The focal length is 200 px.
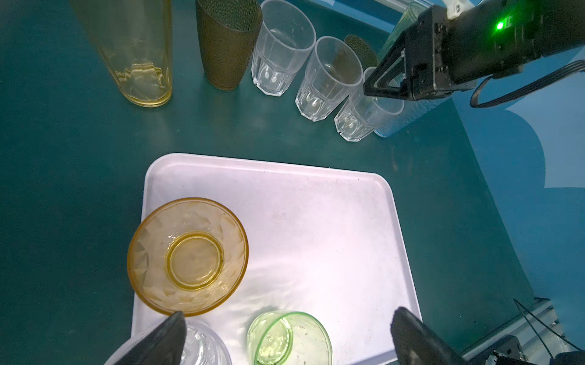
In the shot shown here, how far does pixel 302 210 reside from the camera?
30.3 cm

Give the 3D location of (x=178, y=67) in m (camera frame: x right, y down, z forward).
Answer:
(-0.159, -0.180, 0.295)

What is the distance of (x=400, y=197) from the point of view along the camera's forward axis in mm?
396

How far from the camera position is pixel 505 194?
0.53 meters

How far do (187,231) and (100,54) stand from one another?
18.2 cm

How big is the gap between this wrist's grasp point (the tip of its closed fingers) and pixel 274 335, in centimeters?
17.8

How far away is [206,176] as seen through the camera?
26.2cm

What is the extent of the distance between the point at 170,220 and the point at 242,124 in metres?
0.18

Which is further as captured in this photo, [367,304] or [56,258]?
[367,304]

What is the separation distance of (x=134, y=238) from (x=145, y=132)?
0.546ft

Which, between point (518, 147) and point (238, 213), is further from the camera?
point (518, 147)

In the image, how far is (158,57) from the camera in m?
0.21

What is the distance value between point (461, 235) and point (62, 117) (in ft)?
2.21

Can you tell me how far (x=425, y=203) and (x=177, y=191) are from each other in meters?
0.45

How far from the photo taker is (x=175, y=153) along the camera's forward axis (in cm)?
24.9

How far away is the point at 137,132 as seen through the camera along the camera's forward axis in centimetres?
24.9

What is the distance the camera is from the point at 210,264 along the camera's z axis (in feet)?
0.77

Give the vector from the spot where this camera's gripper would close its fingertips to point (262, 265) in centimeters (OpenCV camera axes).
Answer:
(-3.2, 2.6, 16.5)

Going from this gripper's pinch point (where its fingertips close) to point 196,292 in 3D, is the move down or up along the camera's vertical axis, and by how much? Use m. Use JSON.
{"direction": "down", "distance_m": 0.039}

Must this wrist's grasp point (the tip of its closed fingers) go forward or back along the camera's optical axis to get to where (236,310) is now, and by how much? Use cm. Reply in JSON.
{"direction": "forward", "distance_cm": 14.0}

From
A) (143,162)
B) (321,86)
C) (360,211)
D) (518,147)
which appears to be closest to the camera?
(143,162)

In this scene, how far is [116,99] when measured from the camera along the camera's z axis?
25.0 cm

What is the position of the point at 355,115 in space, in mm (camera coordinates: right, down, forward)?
(111, -131, 337)

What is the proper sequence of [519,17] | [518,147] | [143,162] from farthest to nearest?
[518,147] → [143,162] → [519,17]

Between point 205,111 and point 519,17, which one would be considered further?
point 205,111

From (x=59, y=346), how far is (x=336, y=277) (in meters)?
0.29

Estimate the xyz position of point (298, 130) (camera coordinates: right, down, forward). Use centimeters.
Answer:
(1.7, -11.0, 34.7)
